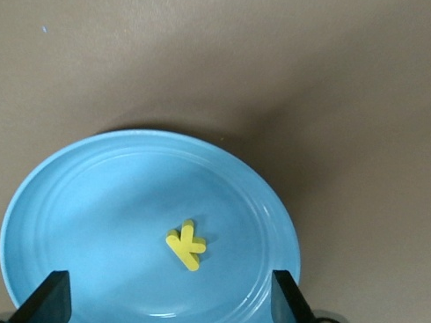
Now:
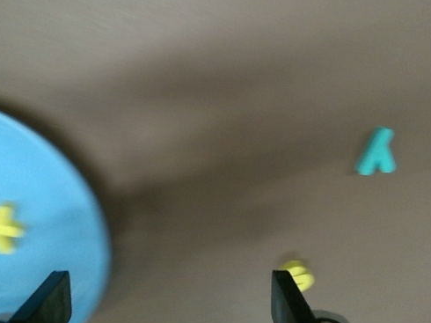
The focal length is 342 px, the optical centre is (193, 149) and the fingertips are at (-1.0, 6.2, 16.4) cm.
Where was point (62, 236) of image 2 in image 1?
[246, 242]
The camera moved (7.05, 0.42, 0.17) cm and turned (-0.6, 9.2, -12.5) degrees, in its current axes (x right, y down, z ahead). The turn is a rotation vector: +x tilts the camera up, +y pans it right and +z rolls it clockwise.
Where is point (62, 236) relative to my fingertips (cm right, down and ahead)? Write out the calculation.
Same point in image 1: (246, 242)
Lens distortion: small
Without the rotation = (246, 242) rotated by (0.6, -9.2, 12.5) degrees = (170, 241)
Disparity in x = 170 - 62 = 108 px
Pixels from centre = 170 - 193 = -23 px
Depth = (focal length * move right - pixels from centre * move ahead) / disparity = (342 * 7.05 - (-23) * 0.17) / 108 = (2411.1 - (-3.91)) / 108 = 2415.01 / 108 = 22.4 cm
Right of the camera = (x - centre x) * depth / focal length = (62 - 193) * 22.4 / 342 = -8.6 cm
Down from the camera = (y - centre y) * depth / focal length = (236 - 149) * 22.4 / 342 = 5.7 cm
Offset = (right, down, depth) - fingertips = (-8.6, 5.7, 22.4) - (-1.0, 6.2, 16.4) = (-7.6, -0.5, 6.0) cm
Would the fingertips close on that exact spot? no
